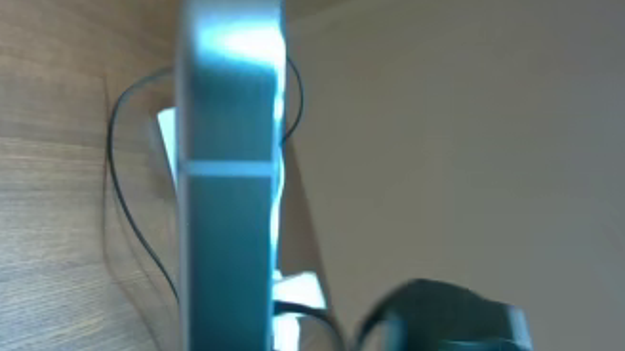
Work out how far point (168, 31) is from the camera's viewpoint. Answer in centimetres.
70.9 centimetres
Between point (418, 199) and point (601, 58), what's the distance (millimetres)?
320 millimetres
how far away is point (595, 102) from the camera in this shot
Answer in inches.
36.3 inches
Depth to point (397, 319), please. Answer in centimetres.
31.9 centimetres
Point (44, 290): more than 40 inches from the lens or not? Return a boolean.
false
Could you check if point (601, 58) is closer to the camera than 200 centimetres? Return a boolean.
true
